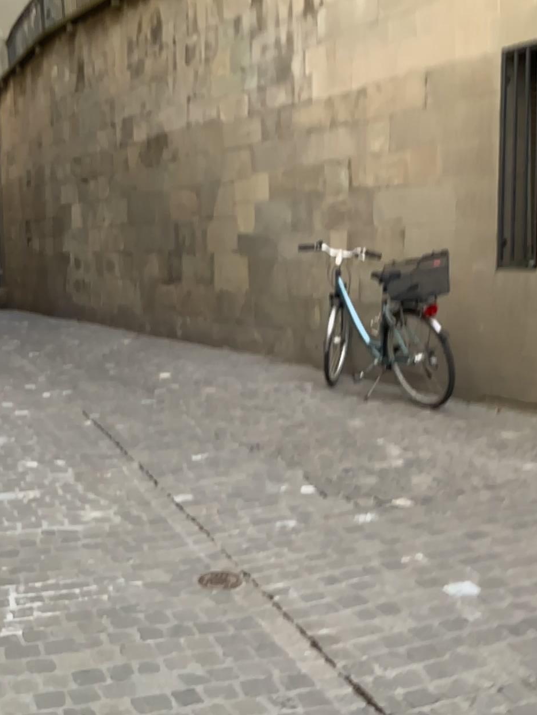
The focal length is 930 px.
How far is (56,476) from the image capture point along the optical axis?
194 inches

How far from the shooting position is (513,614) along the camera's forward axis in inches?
128

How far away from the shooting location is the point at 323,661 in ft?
9.69

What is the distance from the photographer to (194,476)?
16.3ft

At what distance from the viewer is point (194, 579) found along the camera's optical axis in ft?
12.0

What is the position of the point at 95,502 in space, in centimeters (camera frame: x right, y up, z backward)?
(-86, -72, -459)

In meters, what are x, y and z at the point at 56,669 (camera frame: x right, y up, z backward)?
(-0.64, -0.95, -2.82)

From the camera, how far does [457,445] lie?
16.6 feet

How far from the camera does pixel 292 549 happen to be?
3996mm

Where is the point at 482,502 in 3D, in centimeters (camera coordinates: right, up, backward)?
(97, -65, -426)

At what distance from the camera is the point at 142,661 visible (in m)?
2.91

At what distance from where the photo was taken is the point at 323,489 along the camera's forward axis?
15.2 ft

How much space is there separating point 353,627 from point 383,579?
0.44 m
